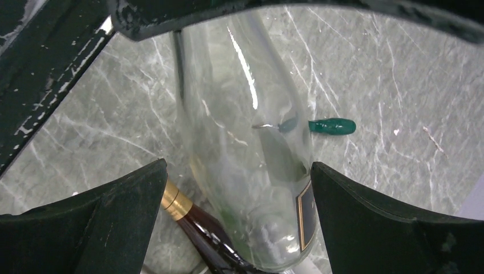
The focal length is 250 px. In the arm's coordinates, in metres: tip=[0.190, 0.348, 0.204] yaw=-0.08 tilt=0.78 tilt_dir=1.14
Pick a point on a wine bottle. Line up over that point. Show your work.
Wine bottle: pixel (200, 225)
Spot straight below the gripper: (197, 129)
Error right in the picture ≈ -0.006 m
Error up in the picture ≈ -0.112 m
Picture right, in the arm's axes = (cos(yaw), sin(yaw)) = (cos(-0.08), sin(-0.08)) = (0.997, -0.080)
Picture up, in the arm's axes = (-sin(yaw), cos(yaw)) = (0.080, 0.997)
Move = error right × picture right + error up × picture up = -0.006 × (0.997, -0.080) + (-0.112) × (0.080, 0.997) = (-0.015, -0.111) m
Target = tip + move = (0.190, 0.348) + (-0.015, -0.111) = (0.175, 0.237) m
Length of the move = √((-0.015)² + (-0.111)²) = 0.112 m
Lined up already (within 0.02 m)? 0.112 ≥ 0.02, so no
